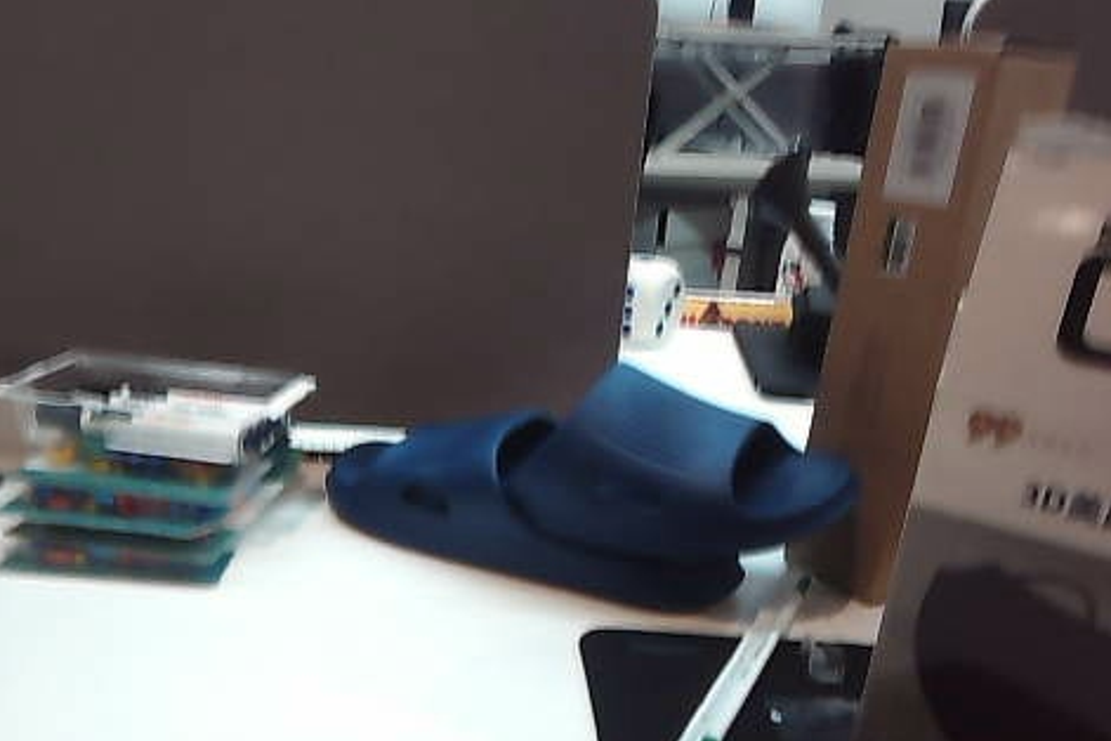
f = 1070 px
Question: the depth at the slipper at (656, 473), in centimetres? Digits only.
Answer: 57.5

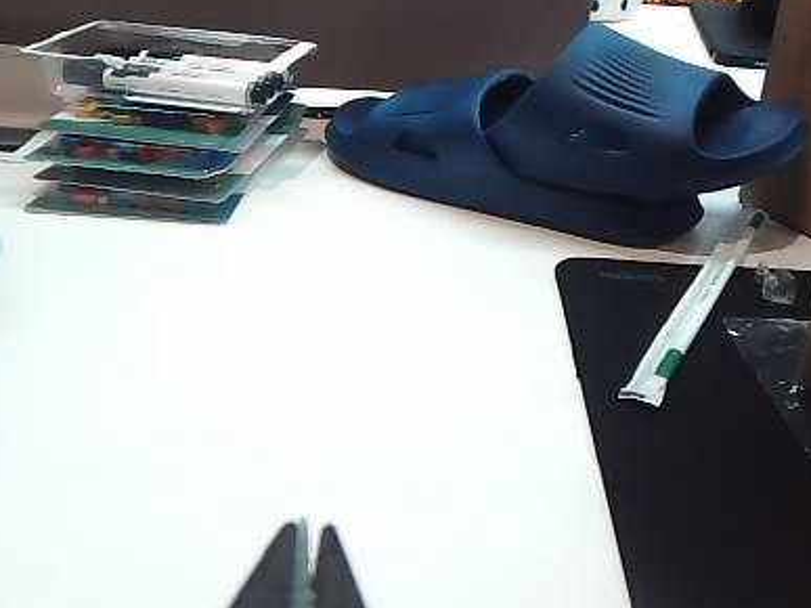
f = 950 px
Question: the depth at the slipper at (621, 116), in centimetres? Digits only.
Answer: 56.5

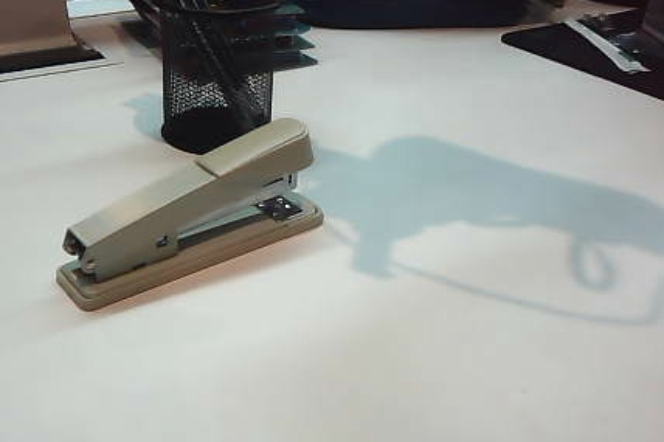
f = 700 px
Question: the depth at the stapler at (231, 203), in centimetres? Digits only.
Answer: 38.2

